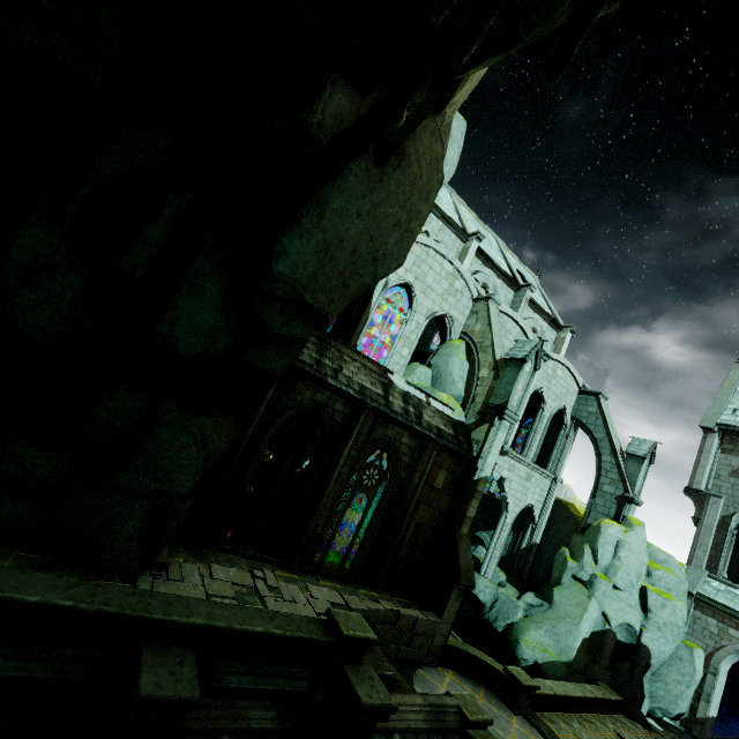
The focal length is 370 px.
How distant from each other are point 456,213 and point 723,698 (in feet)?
114

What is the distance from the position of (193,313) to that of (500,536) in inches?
862

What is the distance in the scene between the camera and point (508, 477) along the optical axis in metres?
22.3

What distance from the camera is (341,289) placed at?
9.48 metres

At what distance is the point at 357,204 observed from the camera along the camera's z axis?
27.2 feet

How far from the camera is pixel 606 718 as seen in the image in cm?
1552

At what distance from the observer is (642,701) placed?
17578 mm

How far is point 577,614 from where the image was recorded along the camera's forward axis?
58.9 feet

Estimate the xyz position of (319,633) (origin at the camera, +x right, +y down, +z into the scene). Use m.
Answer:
(-1.03, 5.43, 7.61)

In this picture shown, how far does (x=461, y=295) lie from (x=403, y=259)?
10.0m

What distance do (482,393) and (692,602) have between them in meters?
17.2

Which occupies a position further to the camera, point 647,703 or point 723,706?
point 723,706

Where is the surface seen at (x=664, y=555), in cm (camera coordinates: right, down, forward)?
(1598, 1010, 2002)

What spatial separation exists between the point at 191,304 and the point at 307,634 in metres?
7.00

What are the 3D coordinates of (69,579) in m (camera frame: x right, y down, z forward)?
(-4.76, 3.33, 5.88)

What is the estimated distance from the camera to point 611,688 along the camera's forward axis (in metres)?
17.6

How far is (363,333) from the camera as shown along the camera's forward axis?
666 inches

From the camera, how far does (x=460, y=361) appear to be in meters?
18.1

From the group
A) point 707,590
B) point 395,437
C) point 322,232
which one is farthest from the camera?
point 707,590

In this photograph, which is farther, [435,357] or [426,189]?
[435,357]

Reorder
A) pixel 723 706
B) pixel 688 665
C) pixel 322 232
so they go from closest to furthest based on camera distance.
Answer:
pixel 322 232, pixel 688 665, pixel 723 706

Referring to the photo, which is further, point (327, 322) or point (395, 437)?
point (395, 437)

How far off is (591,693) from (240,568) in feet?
52.3
